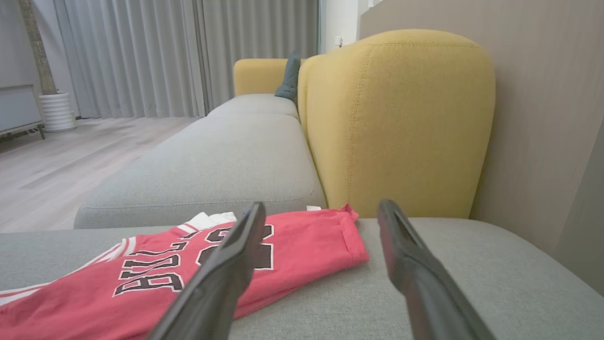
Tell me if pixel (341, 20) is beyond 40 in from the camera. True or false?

true

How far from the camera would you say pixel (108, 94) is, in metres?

3.571 m

